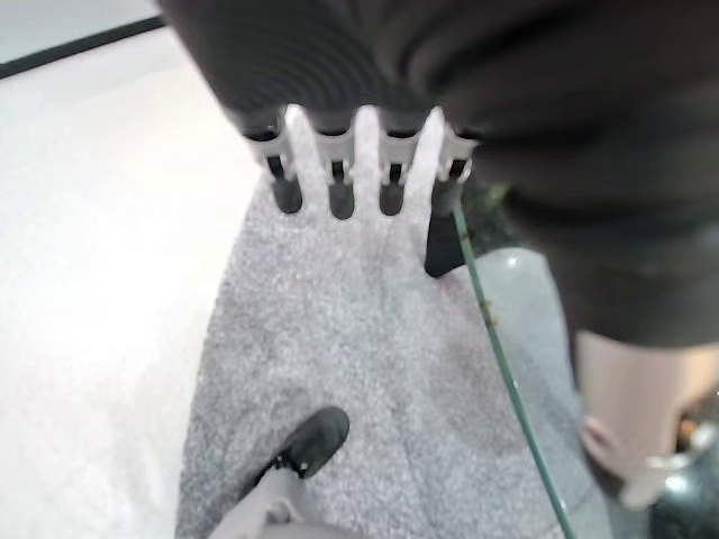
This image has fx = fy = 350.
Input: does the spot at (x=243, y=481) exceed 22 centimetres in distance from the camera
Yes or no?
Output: yes
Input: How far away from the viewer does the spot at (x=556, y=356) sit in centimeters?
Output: It's 27.3 centimetres away.
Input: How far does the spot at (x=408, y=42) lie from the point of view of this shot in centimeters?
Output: Close to 5.6 centimetres.
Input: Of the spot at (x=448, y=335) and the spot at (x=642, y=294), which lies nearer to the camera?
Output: That would be the spot at (x=642, y=294).
